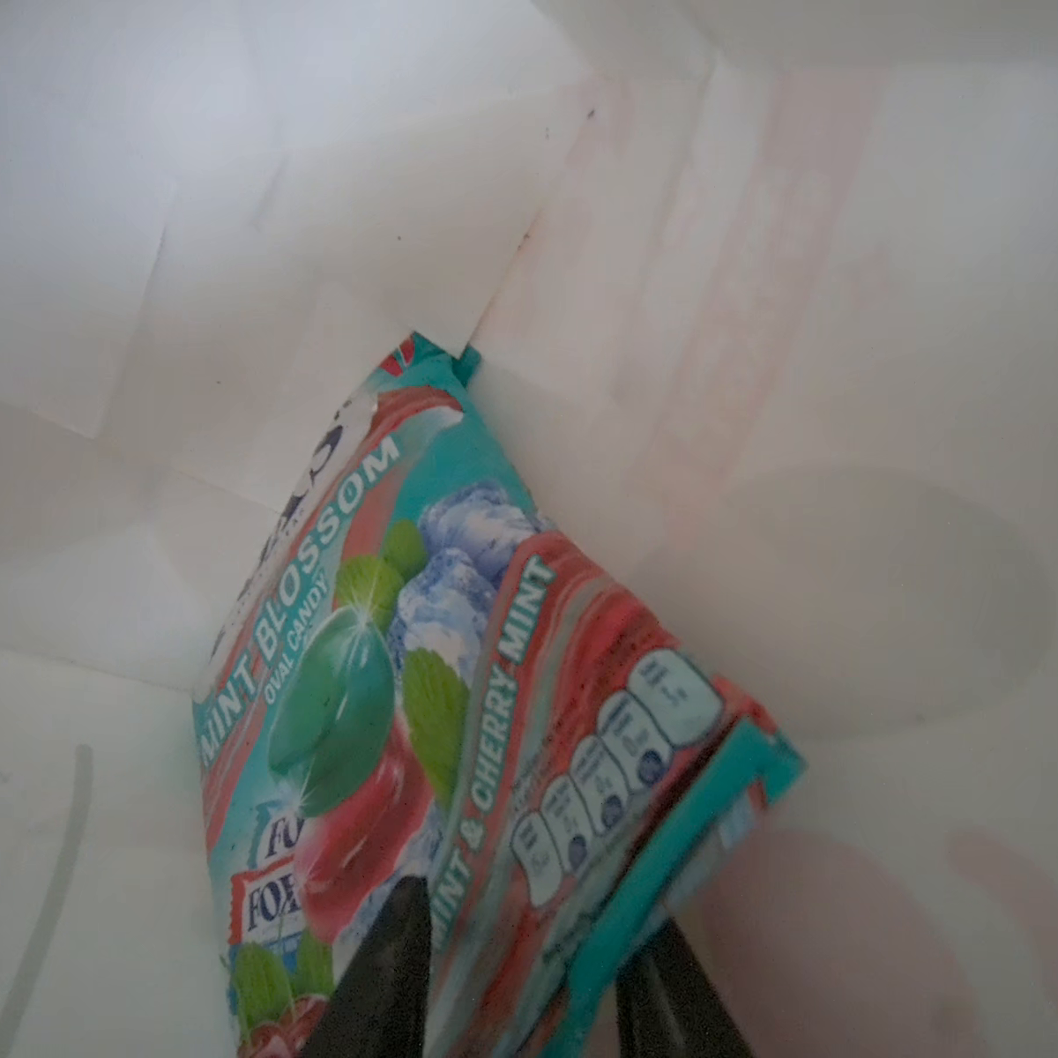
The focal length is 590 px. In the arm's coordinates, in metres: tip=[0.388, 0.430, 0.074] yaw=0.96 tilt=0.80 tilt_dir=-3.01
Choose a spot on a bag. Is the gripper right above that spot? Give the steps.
Bag: at (435, 642)
Spot straight below the gripper: (523, 901)
Gap right in the picture ≈ -0.030 m
Gap up in the picture ≈ 0.039 m
Picture right, in the arm's axes = (cos(yaw), sin(yaw)) = (cos(0.96), sin(0.96)) = (0.574, 0.819)
Picture up, in the arm's axes = (-sin(yaw), cos(yaw)) = (-0.819, 0.574)
Move = gap right · picture right + gap up · picture up = -0.030 · (0.574, 0.819) + 0.039 · (-0.819, 0.574) = (-0.049, -0.002) m
Target = tip + move = (0.388, 0.430) + (-0.049, -0.002) = (0.339, 0.428) m
Distance to move = √((-0.049)² + (-0.002)²) = 0.049 m
Lined up (within 0.02 m)? 0.049 ≥ 0.02, so no
